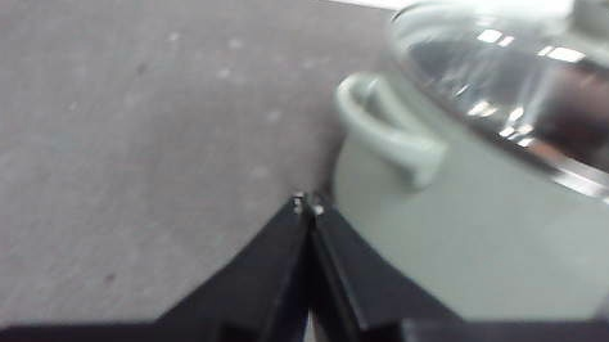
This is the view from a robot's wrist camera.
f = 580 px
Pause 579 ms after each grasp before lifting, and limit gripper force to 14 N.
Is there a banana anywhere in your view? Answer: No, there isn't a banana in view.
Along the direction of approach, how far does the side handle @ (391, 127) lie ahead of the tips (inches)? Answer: About 6.5 inches.
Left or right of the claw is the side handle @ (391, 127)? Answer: Right.
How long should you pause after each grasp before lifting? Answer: I should pause for 579 ms before lifting.
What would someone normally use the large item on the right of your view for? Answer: It looks like a cooking pot, used for heating and cooking food.
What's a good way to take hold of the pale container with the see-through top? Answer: Grip it by its handle.
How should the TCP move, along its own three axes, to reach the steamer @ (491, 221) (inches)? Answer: 3.3 inches right, 3.1 inches down, 4.6 inches forward.
